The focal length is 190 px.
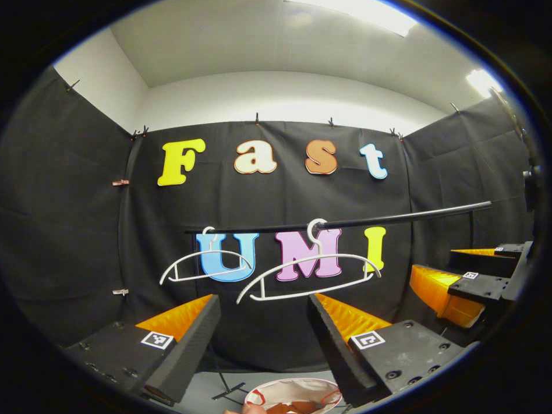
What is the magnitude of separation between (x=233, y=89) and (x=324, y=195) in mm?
1355

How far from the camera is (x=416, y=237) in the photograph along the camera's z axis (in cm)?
90.9

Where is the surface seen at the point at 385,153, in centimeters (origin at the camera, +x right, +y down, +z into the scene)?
(74.0, -40.7, 104.8)

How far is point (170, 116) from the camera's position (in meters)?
1.228

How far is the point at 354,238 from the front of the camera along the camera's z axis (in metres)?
0.925

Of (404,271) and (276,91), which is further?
(276,91)

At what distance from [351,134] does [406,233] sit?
78.3 cm

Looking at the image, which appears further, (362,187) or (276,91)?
(276,91)

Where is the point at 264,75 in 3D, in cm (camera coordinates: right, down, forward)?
(-9.0, -150.3, 142.8)

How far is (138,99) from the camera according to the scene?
3.863 feet

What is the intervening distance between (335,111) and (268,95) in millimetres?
599

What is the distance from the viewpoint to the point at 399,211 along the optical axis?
991 millimetres

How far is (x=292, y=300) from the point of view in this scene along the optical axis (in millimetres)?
845

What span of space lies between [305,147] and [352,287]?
36.45 inches

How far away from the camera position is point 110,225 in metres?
0.708

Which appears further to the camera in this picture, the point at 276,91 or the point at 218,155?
the point at 276,91

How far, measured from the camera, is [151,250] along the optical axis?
32.01 inches

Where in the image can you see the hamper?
(265, 393)
